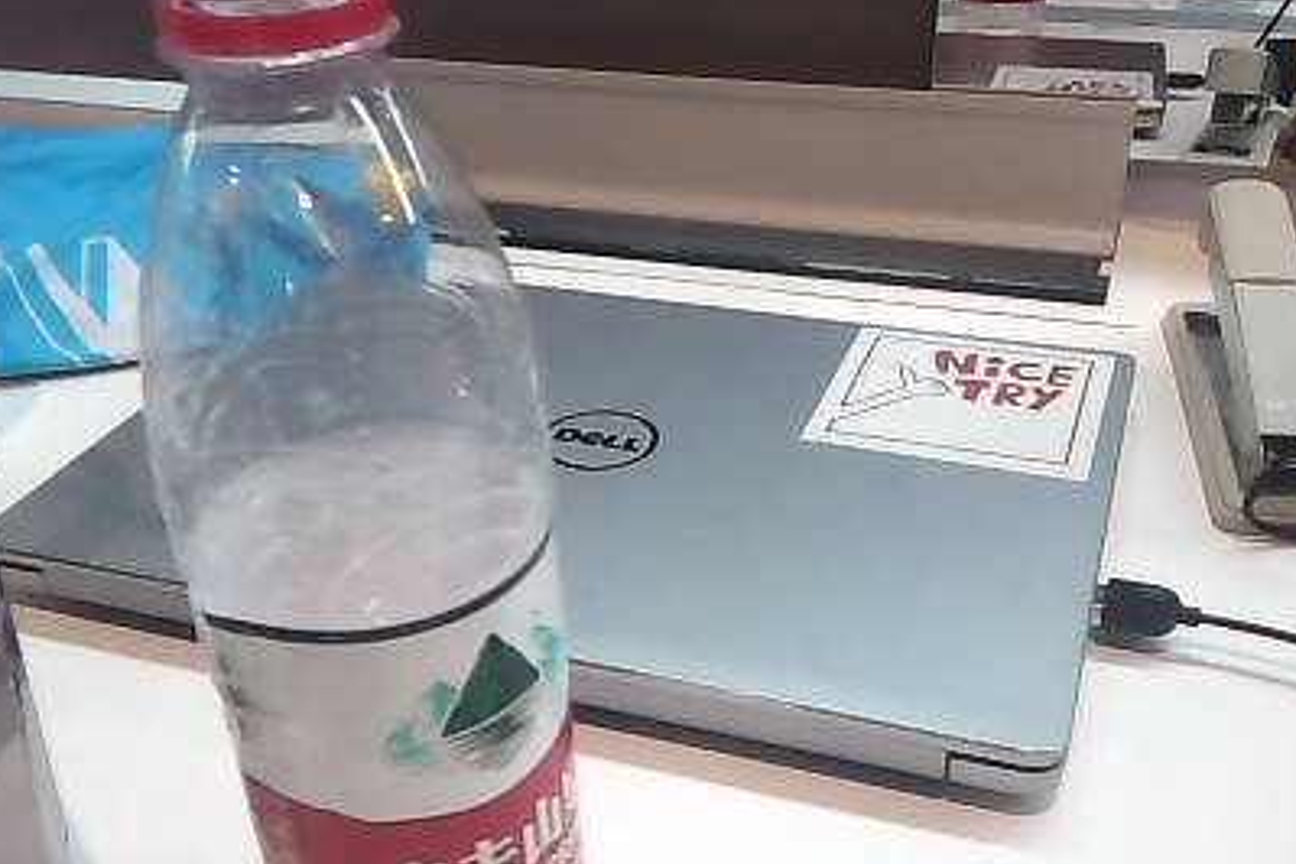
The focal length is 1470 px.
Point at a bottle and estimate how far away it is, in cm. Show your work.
Location: (339, 375)
Edge pixels: (168, 521), (546, 458)
Apparent span = sqrt((546 - 168)**2 + (521 - 458)**2) = 383 px
Actual span ~ 5.8 cm
Depth = focal length * actual span / apparent span = 1470 * 5.8 / 383 = 22.3 cm
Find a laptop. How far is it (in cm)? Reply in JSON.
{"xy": [833, 524], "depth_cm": 43.3}
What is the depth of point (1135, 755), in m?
0.378
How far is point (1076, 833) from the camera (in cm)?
35.7
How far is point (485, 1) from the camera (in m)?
0.742
